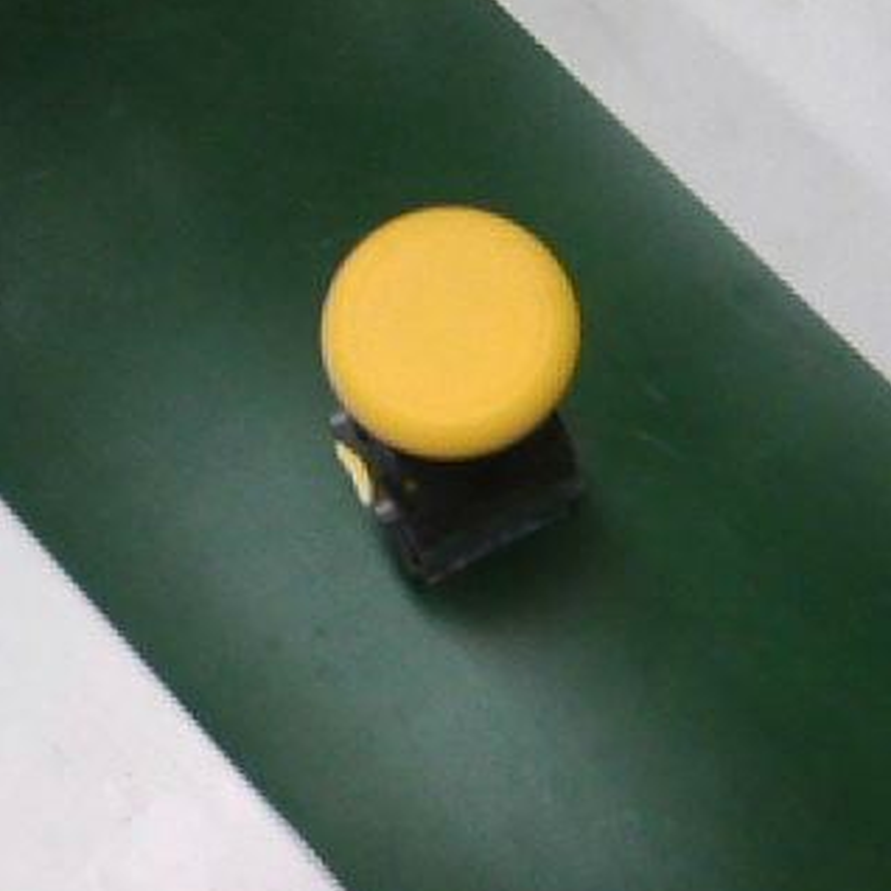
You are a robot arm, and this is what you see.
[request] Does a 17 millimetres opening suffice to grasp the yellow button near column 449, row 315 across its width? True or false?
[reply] False.
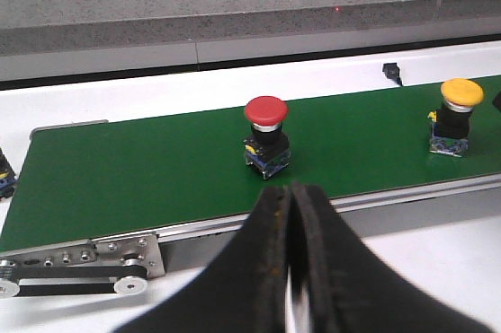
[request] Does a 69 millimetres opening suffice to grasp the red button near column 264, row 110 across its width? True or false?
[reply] True.
